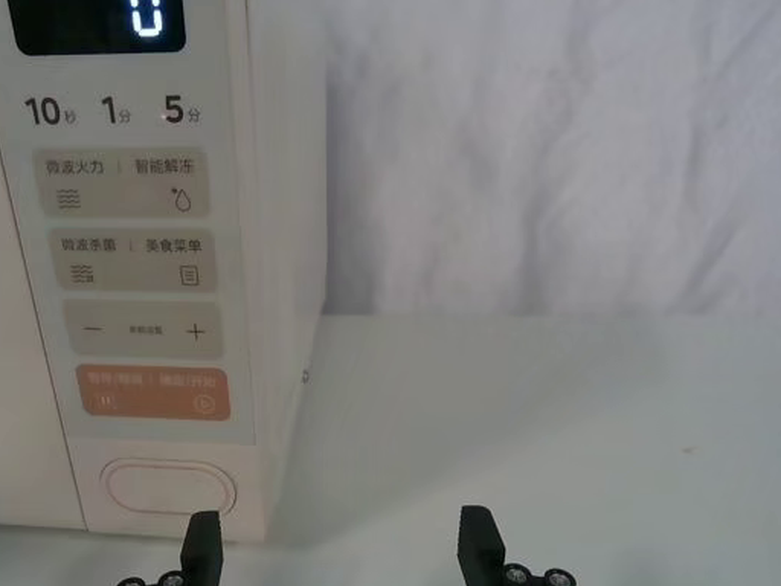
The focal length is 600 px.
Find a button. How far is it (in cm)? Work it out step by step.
Position in the image: (154, 330)
Endpoints: (69, 329), (220, 331)
Size in pixels = √((220 - 69)² + (331 - 329)²) = 151 px
Actual size ≈ 5.6 cm
Depth = focal length × actual size / size in pixels = 600 × 5.6 / 151 = 22.3 cm
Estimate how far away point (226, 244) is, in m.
0.198
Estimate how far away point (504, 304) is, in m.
0.563
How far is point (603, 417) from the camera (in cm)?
35.9
